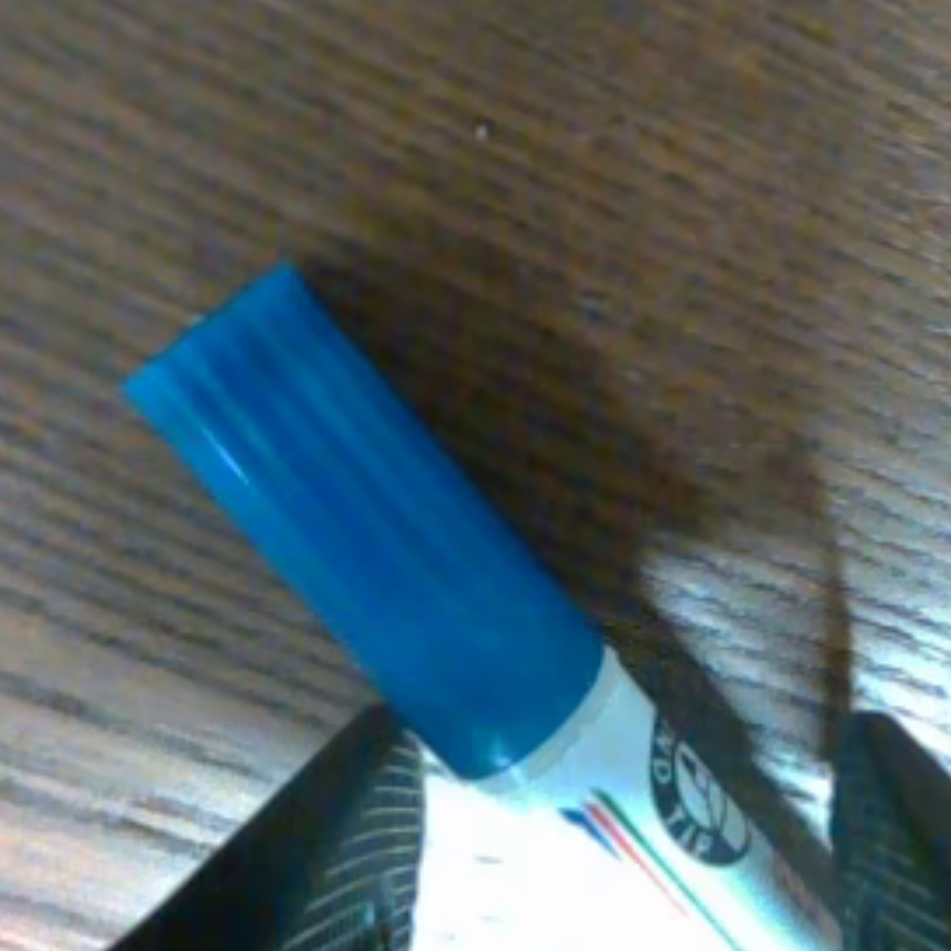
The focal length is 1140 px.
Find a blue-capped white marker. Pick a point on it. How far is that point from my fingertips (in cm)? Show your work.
Where the fingertips would meet: pixel (627, 759), depth ≈ 9.5 cm
Blue-capped white marker: pixel (263, 396), depth ≈ 7.5 cm
Forward = object depth - fingertip depth = 7.5 - 9.5 = -2.0 cm
Right of the fingertips ≈ -2.4 cm
Down from the fingertips ≈ -3.1 cm
Straight-line distance = sqrt(forward^2 + right^2 + down^2) = sqrt((-2.0)^2 + (-2.4)^2 + (-3.1)^2) = 4.4 cm
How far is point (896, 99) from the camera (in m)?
0.09
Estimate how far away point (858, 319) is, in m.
0.09
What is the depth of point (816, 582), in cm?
9.7
